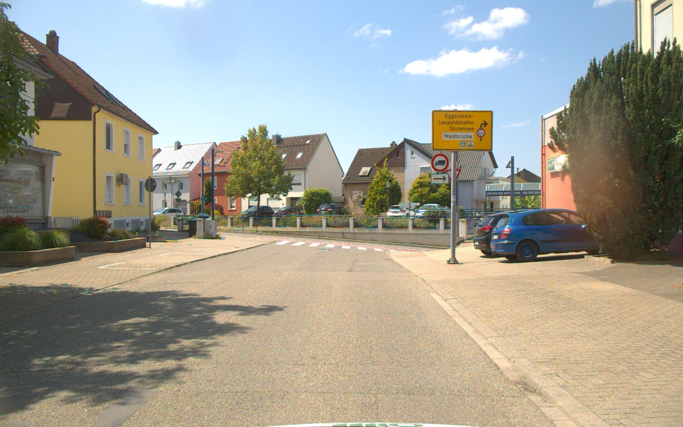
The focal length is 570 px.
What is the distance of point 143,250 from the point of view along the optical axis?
929 inches

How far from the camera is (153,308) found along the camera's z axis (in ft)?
30.7

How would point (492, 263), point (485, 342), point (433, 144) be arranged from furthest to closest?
point (433, 144)
point (492, 263)
point (485, 342)

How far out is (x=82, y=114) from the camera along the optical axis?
31919mm

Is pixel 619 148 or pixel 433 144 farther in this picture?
pixel 433 144

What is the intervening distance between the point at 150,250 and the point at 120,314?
15.4m

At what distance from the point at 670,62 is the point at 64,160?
96.5 ft

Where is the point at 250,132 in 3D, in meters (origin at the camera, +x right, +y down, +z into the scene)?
(-9.43, -7.16, 55.97)

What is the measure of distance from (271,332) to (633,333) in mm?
4408

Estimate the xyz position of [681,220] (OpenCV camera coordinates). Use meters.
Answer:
(9.19, 0.27, 15.77)

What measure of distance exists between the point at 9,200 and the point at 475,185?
1990 inches

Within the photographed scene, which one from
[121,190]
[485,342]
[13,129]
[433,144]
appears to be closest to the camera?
[485,342]

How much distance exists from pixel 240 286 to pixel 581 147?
9.17 metres

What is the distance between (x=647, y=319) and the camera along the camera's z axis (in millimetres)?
7662

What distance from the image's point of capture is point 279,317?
27.2 ft

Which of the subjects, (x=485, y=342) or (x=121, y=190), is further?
(x=121, y=190)

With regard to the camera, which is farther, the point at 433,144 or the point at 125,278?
the point at 433,144

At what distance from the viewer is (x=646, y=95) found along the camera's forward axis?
13856 mm

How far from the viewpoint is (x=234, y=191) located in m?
54.4

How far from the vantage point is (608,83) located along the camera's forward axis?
14422 mm

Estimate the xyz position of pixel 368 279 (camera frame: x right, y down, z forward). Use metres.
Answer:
(0.50, 1.54, 13.37)

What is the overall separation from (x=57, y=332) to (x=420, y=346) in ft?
16.0

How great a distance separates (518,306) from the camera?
8.98m
